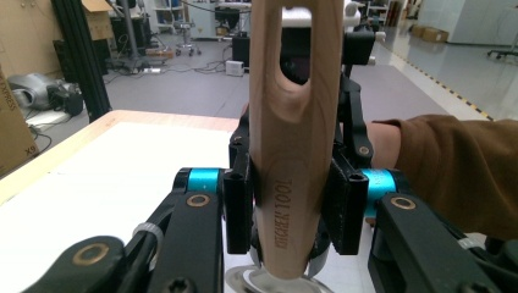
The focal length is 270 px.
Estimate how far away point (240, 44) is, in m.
3.008
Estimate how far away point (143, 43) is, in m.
3.523
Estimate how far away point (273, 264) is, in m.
0.108
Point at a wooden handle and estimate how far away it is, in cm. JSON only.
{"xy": [292, 108], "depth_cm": 7.5}
